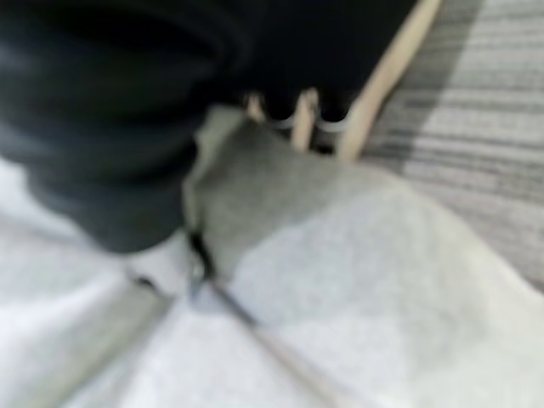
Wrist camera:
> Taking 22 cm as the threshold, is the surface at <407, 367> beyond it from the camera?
No.
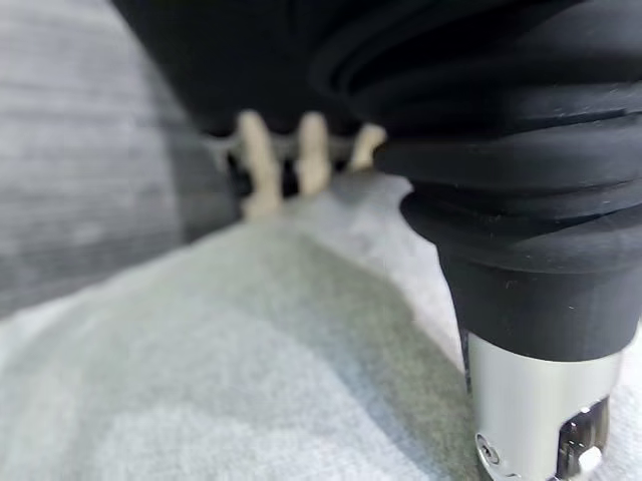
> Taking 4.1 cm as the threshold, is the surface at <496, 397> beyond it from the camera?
Yes.
